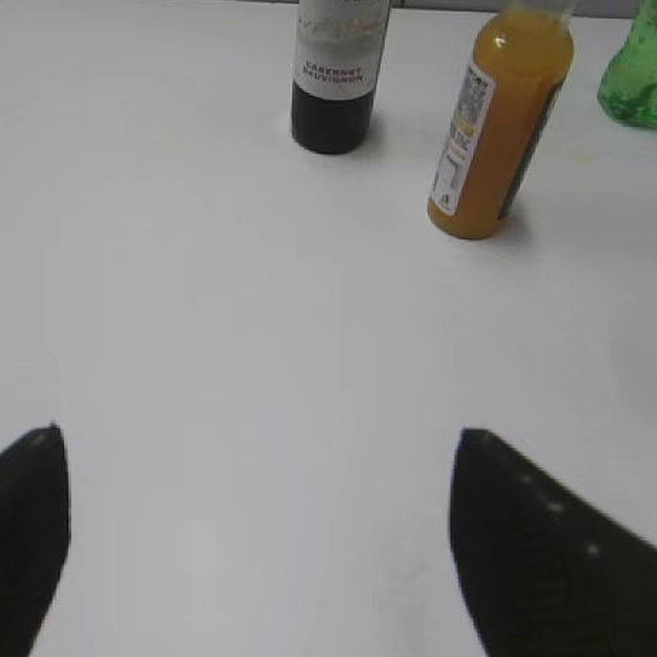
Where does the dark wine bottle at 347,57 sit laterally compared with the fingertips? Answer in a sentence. My estimate is 64 mm right.
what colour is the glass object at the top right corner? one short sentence It is green.
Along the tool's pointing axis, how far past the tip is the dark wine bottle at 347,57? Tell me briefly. 401 mm along the approach axis.
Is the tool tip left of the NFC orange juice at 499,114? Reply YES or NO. YES
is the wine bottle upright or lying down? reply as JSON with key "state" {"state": "upright"}
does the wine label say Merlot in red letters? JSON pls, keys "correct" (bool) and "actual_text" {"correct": false, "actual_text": "Cabernet Sauvignon"}
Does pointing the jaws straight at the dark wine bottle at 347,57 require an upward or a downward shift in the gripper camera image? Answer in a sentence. It's up.
